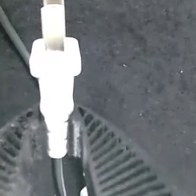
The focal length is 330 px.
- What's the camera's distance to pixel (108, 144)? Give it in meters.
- The camera is 0.104 m from pixel (108, 144).
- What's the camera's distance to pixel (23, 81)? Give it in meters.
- The camera is 0.172 m from pixel (23, 81).
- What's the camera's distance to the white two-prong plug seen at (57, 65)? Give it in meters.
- The camera is 0.105 m from the white two-prong plug seen at (57, 65).
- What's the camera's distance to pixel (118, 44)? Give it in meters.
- The camera is 0.190 m from pixel (118, 44).
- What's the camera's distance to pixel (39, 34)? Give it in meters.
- The camera is 0.175 m from pixel (39, 34).
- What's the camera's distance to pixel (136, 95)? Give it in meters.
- The camera is 0.193 m from pixel (136, 95).
